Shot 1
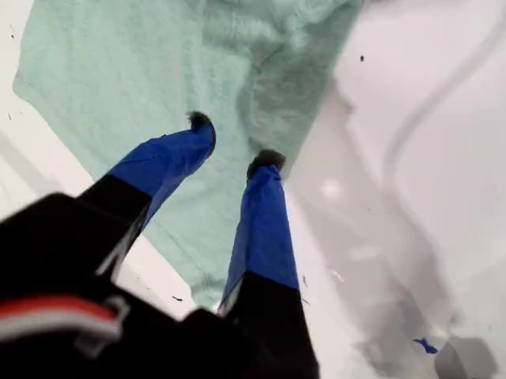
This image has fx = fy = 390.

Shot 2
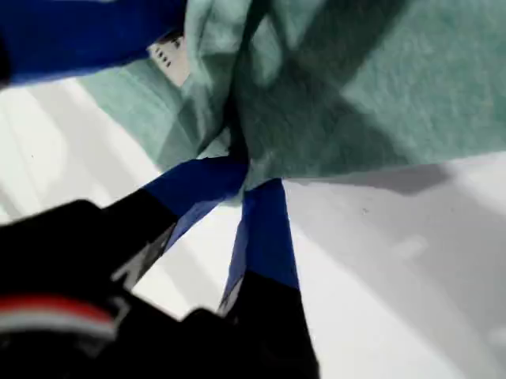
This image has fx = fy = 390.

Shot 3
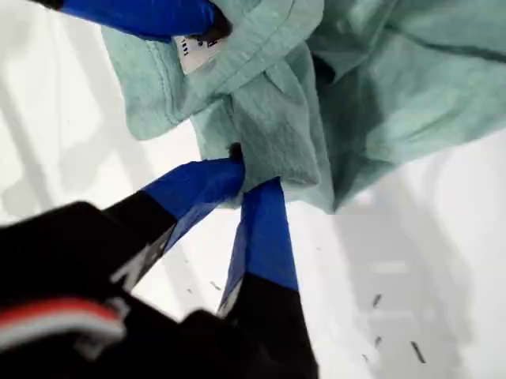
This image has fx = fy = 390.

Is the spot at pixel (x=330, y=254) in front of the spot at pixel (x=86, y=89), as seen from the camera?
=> yes
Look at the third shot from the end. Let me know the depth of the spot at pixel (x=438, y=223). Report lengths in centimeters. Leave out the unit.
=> 22
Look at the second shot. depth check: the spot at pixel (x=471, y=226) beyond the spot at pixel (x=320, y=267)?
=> no
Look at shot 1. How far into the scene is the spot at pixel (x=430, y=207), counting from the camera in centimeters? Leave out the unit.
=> 22
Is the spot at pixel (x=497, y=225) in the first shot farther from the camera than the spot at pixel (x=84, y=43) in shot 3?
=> no
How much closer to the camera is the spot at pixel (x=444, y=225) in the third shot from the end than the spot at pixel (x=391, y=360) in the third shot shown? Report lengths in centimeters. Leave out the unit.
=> 8
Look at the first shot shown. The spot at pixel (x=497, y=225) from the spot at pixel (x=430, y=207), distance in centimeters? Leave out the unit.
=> 3
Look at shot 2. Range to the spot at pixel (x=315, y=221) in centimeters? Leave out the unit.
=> 15
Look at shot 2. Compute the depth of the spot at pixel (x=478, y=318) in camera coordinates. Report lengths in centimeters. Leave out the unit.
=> 13
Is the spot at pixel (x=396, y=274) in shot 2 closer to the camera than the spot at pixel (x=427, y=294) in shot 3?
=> yes
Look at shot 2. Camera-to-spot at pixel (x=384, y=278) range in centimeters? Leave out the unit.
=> 14
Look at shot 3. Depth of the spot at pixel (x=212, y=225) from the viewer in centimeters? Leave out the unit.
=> 33
